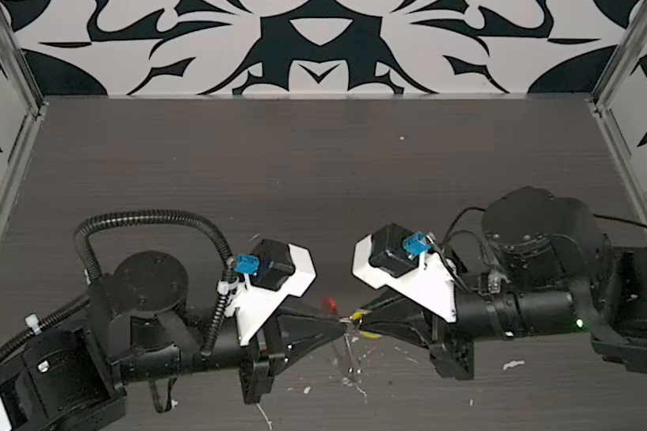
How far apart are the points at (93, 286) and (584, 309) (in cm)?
35.0
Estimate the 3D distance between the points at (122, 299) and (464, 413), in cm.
59.6
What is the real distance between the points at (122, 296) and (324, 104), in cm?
85.0
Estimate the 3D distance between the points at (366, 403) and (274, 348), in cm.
41.5
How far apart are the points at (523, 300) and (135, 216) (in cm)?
29.4
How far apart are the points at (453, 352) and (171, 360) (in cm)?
22.9
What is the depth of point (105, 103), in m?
1.27
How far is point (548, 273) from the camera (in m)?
0.42
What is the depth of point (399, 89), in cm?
127.5
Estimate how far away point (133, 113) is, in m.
1.25
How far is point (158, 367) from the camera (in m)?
0.50
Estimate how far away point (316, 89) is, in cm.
126.4
